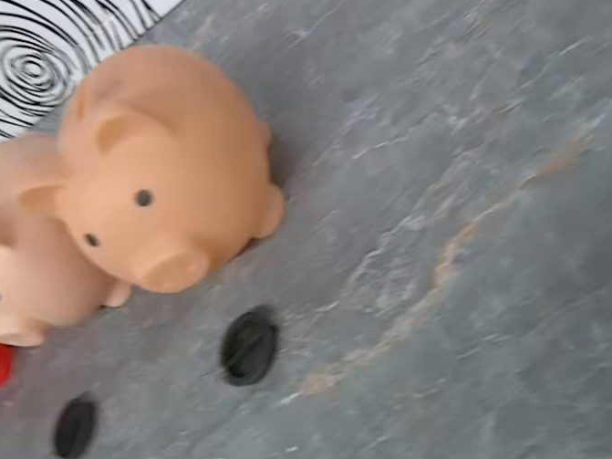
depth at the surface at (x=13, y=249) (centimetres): 34
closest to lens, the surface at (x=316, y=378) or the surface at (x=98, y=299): surface at (x=316, y=378)
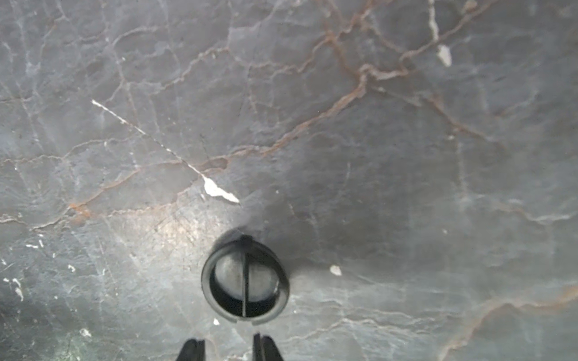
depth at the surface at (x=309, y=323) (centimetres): 13
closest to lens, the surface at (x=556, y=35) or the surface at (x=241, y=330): surface at (x=556, y=35)
